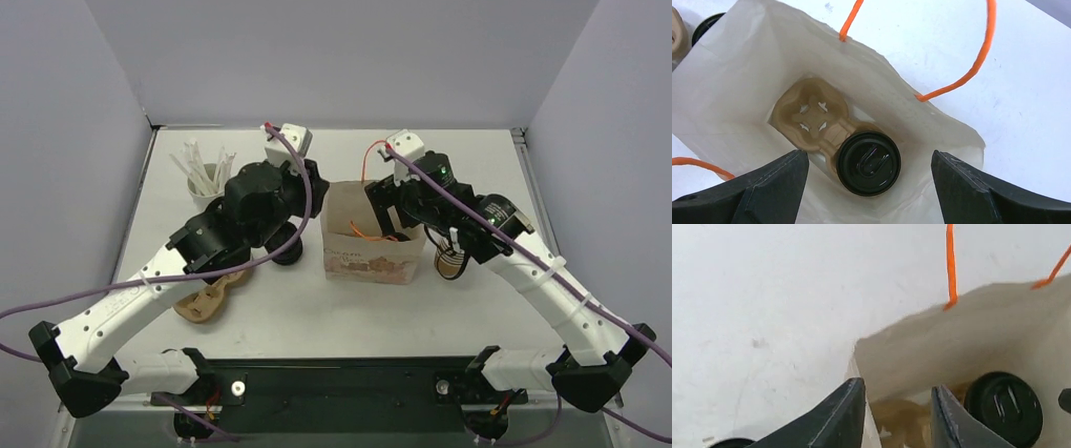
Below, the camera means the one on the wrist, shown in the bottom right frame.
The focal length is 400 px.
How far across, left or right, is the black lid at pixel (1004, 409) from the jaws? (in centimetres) right: 9.9 cm
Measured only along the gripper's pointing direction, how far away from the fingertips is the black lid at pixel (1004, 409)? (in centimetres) 12.5 cm
